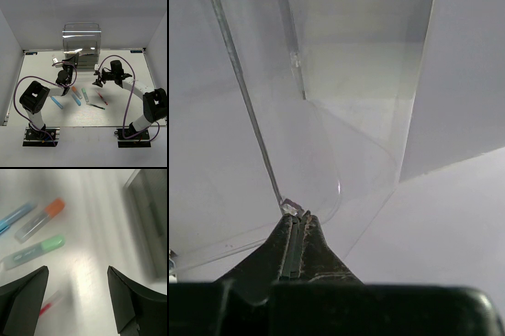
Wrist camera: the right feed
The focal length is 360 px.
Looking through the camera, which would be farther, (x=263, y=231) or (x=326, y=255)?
(x=263, y=231)

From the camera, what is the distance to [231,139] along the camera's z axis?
1.766 ft

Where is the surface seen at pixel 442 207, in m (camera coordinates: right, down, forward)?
(0.238, 0.089, 0.833)

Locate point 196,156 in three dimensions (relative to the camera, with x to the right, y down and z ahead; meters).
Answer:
(-0.217, -0.018, 0.543)

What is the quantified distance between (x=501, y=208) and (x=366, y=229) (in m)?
0.30

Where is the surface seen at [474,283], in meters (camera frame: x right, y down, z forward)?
(0.277, 0.234, 0.737)

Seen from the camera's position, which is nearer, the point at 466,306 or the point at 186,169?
the point at 466,306

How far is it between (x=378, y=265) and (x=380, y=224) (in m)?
0.10

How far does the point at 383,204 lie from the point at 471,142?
9.48 inches

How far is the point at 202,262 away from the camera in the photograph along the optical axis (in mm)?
800

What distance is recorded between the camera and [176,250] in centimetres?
77.9

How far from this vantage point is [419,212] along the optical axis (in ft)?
2.72

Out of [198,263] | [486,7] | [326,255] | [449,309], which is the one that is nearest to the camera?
[449,309]

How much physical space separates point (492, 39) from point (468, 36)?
1.99 inches

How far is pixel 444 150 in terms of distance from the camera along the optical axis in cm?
81.7

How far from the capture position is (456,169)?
2.900 ft

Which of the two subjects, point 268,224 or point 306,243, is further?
point 268,224

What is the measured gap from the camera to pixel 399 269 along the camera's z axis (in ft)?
2.51

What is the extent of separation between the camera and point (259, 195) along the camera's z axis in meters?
0.70

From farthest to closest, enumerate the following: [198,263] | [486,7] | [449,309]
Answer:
[198,263], [486,7], [449,309]

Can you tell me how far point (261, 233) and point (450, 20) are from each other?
0.57m

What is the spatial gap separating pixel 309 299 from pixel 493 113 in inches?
31.63

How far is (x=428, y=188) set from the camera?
2.823ft
